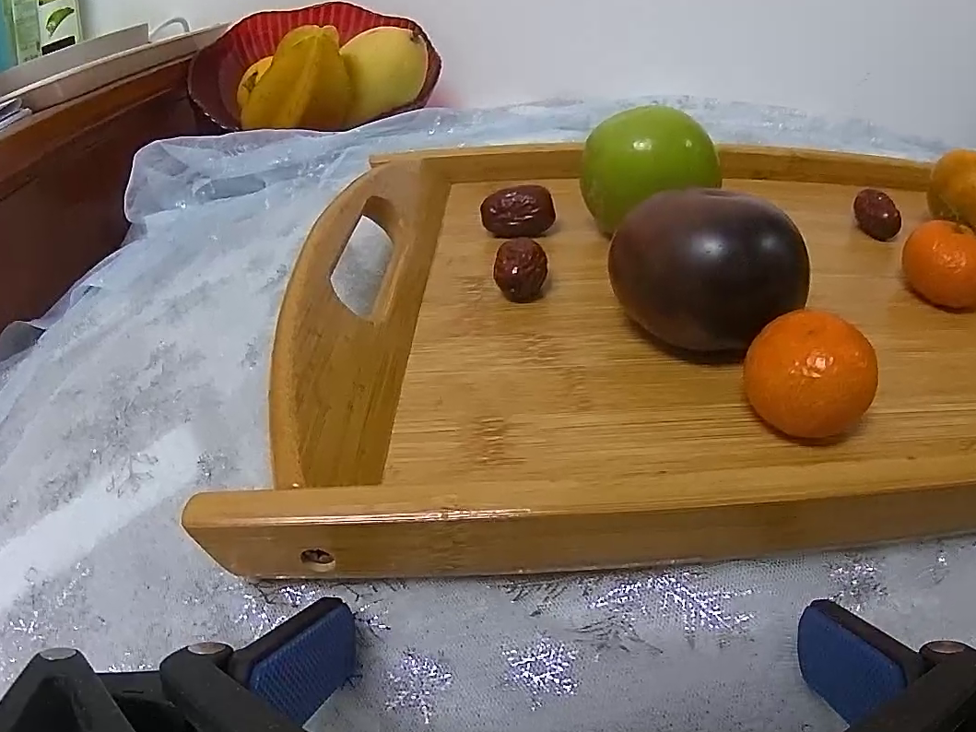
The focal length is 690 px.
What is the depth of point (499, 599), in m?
0.158
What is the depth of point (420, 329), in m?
0.233
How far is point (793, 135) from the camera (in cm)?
48.4
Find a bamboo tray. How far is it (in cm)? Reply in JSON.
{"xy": [453, 430], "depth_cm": 19.2}
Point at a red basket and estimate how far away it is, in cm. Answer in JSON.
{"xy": [217, 68], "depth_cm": 46.7}
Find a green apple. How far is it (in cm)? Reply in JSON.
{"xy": [642, 152], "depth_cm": 25.3}
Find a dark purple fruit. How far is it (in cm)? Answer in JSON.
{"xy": [704, 265], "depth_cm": 19.1}
